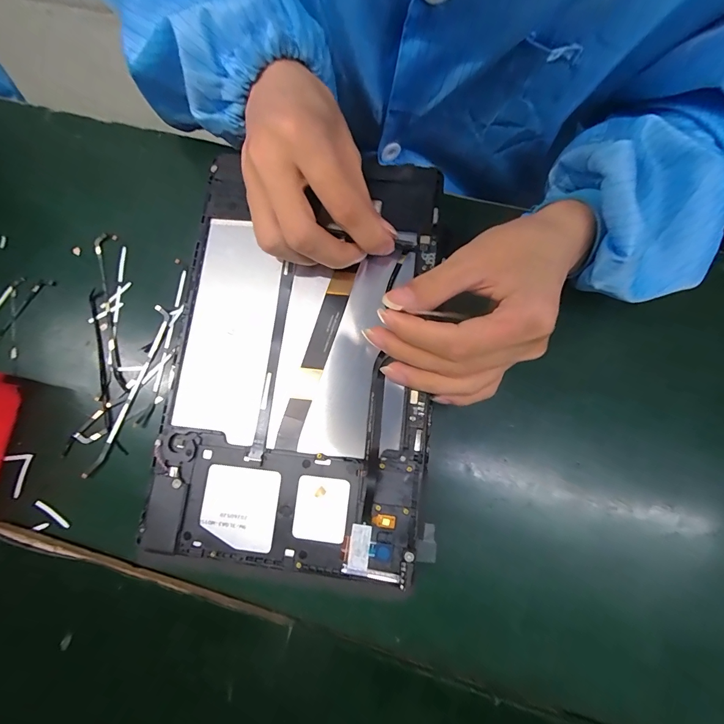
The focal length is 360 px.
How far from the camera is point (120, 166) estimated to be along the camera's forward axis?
0.34 metres

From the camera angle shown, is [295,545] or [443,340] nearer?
[443,340]

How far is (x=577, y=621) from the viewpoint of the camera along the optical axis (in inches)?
9.89

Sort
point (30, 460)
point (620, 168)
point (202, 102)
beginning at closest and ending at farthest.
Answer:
1. point (620, 168)
2. point (202, 102)
3. point (30, 460)

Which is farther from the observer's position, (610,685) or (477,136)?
(477,136)

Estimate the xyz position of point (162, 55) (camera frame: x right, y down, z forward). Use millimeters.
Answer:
(-119, -183, 217)

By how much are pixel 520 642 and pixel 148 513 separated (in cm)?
25.5

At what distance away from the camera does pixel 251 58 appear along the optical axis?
198mm

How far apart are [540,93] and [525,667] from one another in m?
0.40

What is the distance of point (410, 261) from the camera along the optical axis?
8.86 inches

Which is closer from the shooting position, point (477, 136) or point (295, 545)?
point (295, 545)

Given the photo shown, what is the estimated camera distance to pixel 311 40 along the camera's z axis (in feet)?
0.69

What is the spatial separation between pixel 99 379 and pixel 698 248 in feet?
1.46

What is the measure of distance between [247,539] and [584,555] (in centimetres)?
23.3

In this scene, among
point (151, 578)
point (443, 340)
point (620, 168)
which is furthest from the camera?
point (151, 578)

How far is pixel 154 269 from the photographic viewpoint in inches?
12.42

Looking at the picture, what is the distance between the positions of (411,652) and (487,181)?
0.40 m

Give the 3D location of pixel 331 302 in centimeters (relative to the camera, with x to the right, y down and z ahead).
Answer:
(-1.8, -3.5, 21.6)

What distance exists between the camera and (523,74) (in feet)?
0.82

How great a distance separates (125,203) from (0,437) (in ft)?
0.72

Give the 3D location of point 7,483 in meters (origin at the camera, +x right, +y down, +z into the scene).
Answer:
(-0.280, 0.096, 0.287)

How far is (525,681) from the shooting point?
0.24 metres

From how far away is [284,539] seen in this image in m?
0.19
